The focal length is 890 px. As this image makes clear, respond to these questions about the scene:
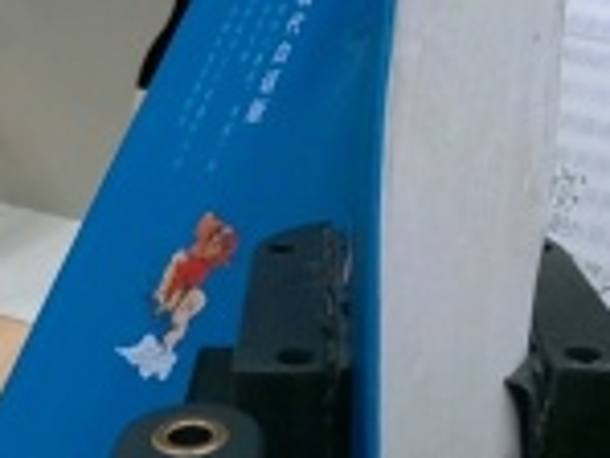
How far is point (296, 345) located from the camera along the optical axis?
0.09m

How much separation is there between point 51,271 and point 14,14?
0.12 meters

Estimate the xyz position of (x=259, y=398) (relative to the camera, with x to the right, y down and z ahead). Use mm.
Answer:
(-4, 16, 81)

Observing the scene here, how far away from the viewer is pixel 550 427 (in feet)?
0.27

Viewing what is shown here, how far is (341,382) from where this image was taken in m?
0.08

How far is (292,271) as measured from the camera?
105 millimetres

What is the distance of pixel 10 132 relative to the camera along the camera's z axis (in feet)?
1.48

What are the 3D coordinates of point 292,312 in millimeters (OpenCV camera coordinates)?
(-1, 9, 93)

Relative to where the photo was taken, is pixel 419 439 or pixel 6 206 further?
pixel 6 206

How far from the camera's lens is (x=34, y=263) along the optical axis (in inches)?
16.58

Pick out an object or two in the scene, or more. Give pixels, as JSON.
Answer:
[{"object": "blue cover", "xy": [235, 181]}]

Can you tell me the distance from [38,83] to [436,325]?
0.38 m

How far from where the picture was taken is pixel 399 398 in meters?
0.08

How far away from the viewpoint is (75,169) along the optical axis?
0.45m

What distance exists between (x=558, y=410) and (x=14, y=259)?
14.88 inches

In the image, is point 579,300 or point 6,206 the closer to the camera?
point 579,300

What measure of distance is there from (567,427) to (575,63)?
14.6 centimetres
